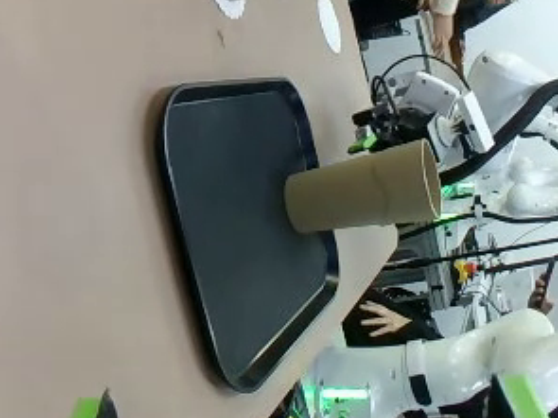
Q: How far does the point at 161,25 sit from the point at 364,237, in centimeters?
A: 54.3 cm
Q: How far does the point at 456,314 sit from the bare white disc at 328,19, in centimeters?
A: 199.3 cm
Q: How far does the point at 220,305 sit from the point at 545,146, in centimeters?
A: 241.8 cm
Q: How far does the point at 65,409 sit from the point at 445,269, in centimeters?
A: 245.7 cm
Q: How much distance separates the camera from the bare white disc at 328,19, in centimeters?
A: 103.5 cm
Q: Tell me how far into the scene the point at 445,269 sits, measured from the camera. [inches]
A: 106.2 in
